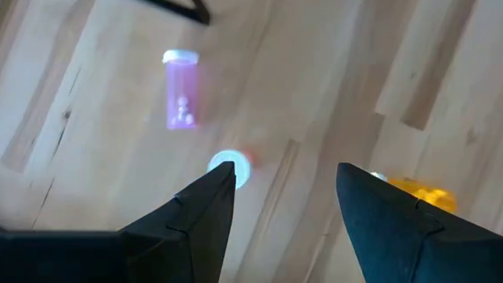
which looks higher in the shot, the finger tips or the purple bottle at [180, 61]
the purple bottle at [180, 61]

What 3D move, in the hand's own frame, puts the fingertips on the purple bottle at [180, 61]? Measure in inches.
3 left, then 1 up, then 6 forward

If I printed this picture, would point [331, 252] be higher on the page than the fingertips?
no

